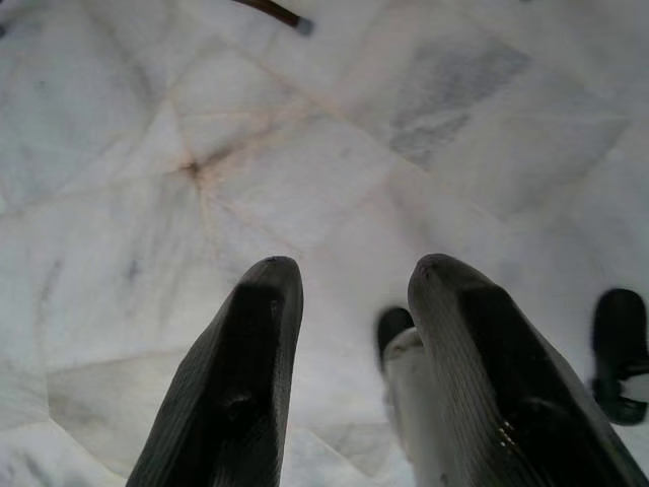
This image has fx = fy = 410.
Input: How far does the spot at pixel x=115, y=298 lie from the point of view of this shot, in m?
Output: 0.770 m.
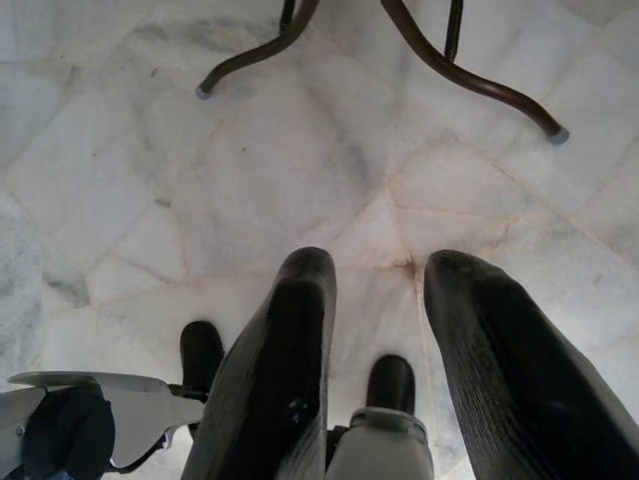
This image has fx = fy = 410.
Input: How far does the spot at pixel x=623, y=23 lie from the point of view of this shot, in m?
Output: 0.680 m.
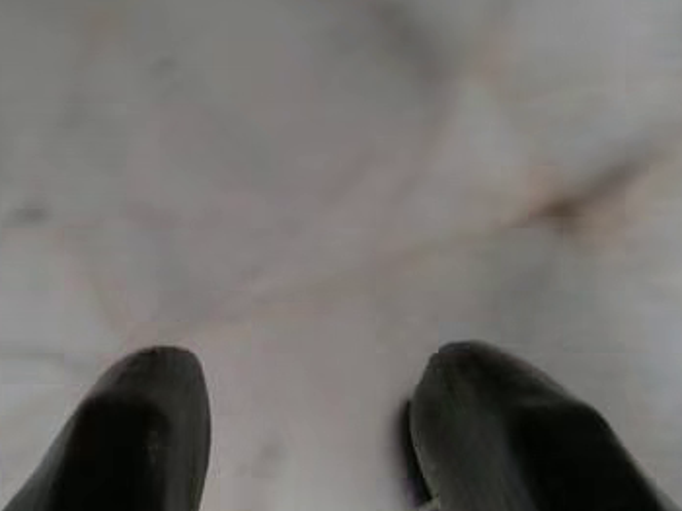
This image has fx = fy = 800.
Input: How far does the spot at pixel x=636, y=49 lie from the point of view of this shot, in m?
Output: 0.766 m.
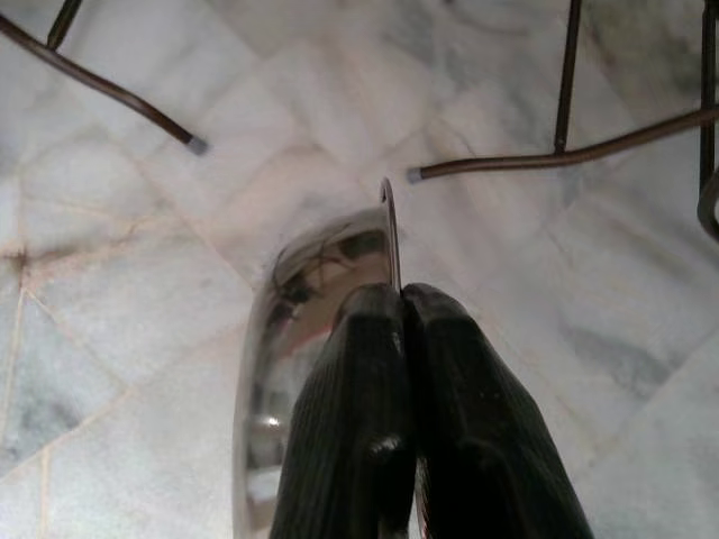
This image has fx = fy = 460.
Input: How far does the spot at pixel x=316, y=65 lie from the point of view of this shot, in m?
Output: 0.850 m.
